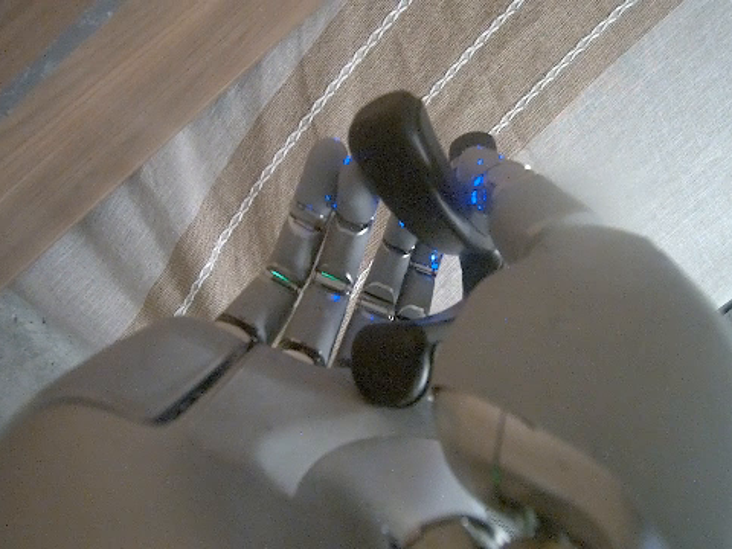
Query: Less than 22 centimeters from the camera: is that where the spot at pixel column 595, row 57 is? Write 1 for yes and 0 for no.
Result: 0
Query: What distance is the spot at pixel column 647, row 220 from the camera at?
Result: I'd estimate 59.4 centimeters.
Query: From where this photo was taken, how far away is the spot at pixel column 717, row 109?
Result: Somewhere near 55.3 centimeters.
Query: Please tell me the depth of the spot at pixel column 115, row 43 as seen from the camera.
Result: 27.2 centimeters.
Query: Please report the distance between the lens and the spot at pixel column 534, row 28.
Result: Maybe 50.3 centimeters.
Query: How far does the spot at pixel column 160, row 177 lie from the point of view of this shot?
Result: It's about 50.4 centimeters away.
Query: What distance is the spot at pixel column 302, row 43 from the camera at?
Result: Roughly 48.5 centimeters.
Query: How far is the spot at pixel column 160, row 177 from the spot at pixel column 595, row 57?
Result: Close to 66.9 centimeters.
